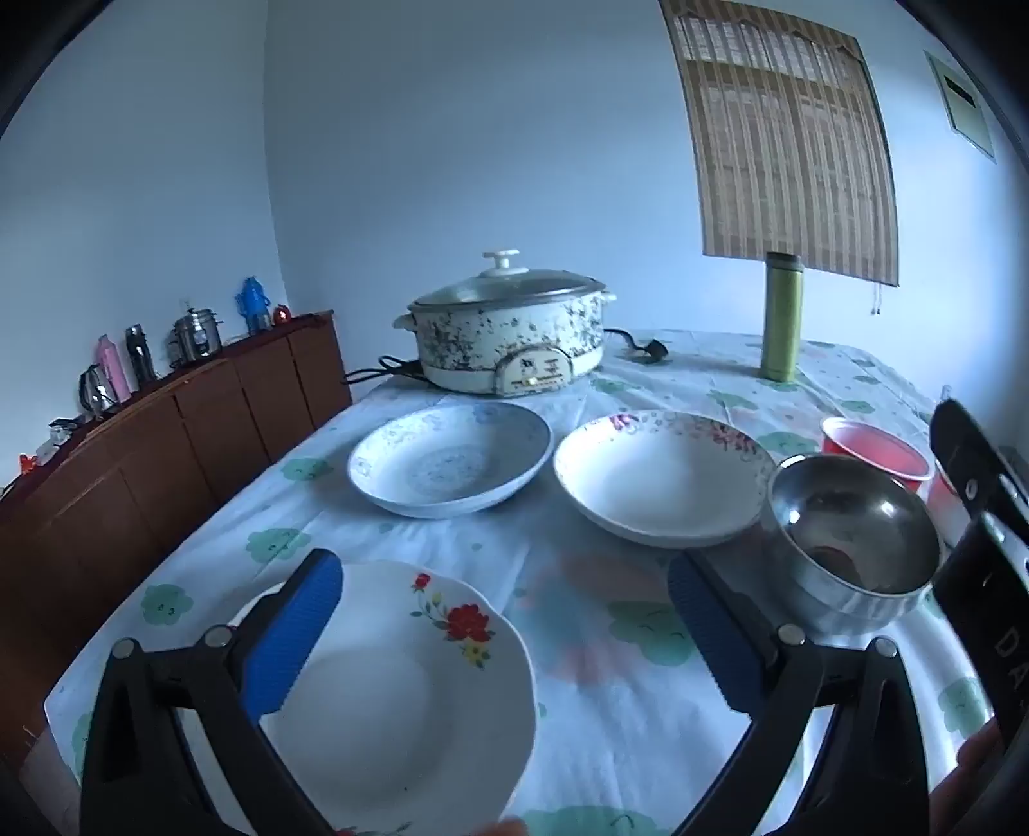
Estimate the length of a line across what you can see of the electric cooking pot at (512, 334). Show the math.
Physical size ≈ 26.9 cm
Edge pixels: (409, 305), (603, 343)
Size in pixels = √((603 - 409)² + (343 - 305)²) = 198 px
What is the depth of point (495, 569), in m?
0.241
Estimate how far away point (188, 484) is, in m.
1.403
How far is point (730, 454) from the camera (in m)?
0.298
